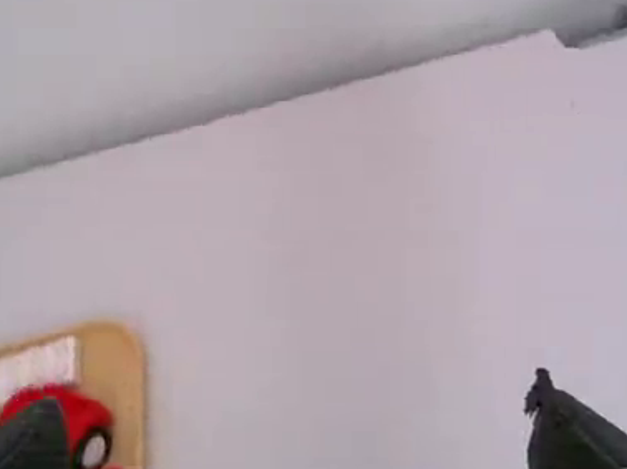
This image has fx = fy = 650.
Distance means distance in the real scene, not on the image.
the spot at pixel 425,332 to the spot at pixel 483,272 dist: 5.1 centimetres
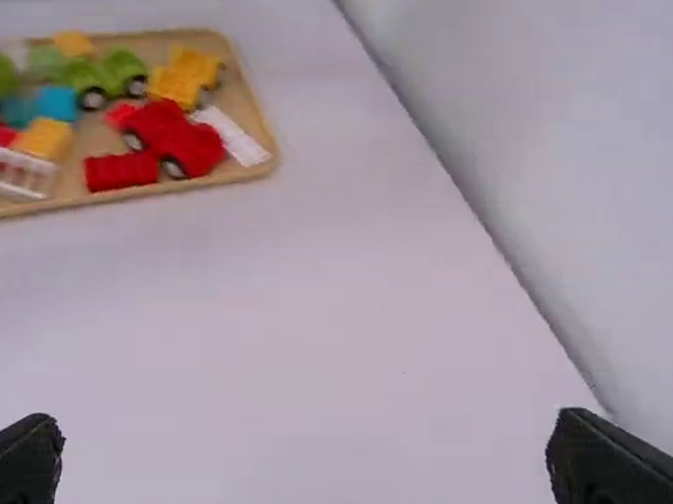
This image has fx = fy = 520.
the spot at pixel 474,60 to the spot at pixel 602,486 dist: 52.0 centimetres
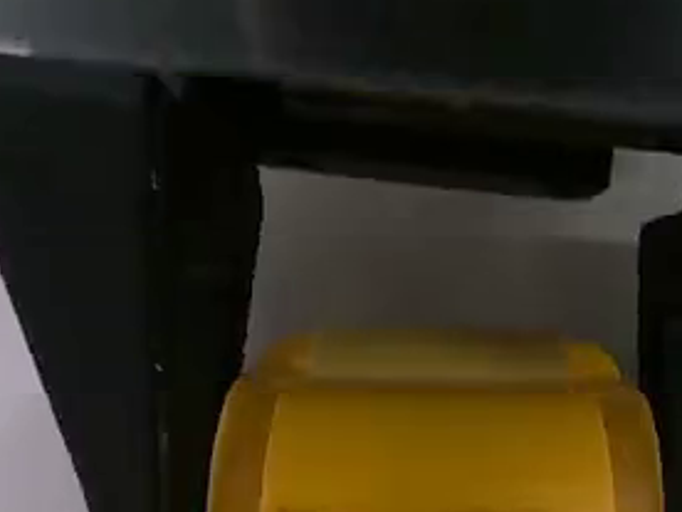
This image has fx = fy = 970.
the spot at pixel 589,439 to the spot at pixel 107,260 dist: 4.7 centimetres
